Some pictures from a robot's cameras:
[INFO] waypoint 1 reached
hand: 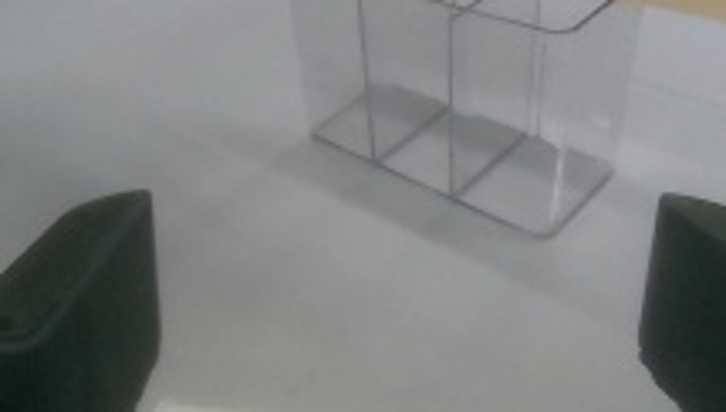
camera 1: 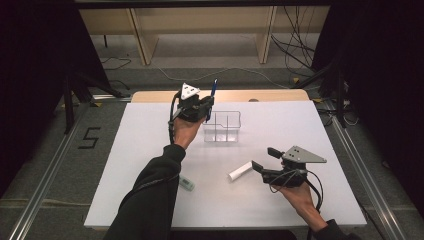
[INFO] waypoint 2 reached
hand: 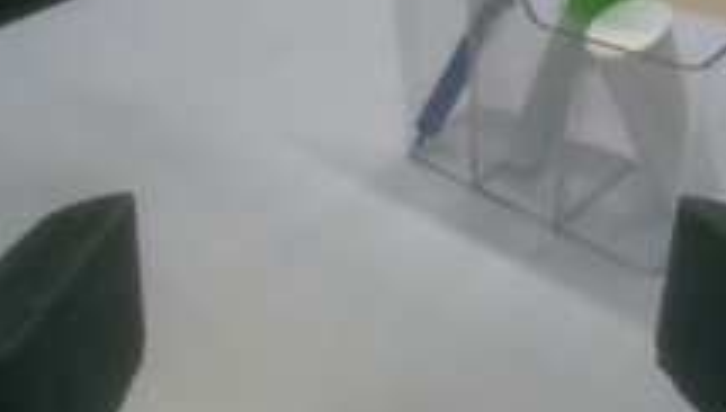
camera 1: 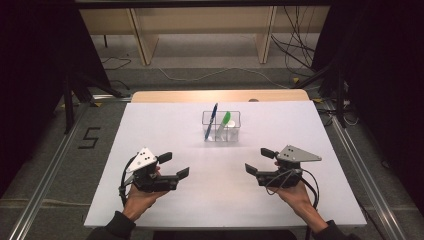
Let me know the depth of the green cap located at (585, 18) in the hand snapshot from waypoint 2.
Estimated at 0.253m.
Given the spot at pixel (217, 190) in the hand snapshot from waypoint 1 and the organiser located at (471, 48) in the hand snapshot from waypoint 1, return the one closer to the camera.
The organiser located at (471, 48) in the hand snapshot from waypoint 1 is in front.
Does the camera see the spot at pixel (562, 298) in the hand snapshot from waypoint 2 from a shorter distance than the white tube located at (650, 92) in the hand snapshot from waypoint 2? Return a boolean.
false
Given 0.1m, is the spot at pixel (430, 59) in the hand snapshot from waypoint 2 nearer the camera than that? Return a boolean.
false
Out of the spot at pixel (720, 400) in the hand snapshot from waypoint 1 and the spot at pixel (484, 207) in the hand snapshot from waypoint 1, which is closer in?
The spot at pixel (720, 400) in the hand snapshot from waypoint 1 sits closer.
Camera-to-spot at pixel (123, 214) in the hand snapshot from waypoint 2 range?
I'd say 0.085m.
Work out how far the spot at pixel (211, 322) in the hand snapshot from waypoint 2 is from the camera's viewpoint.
Close to 0.272m.
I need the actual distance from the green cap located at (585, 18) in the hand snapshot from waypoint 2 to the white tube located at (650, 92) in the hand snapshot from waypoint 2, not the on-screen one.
Straight line: 0.041m.
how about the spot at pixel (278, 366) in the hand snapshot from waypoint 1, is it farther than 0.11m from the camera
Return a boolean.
true
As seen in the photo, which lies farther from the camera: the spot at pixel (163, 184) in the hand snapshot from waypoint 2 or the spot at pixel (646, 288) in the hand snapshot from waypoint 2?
The farther one is the spot at pixel (163, 184) in the hand snapshot from waypoint 2.
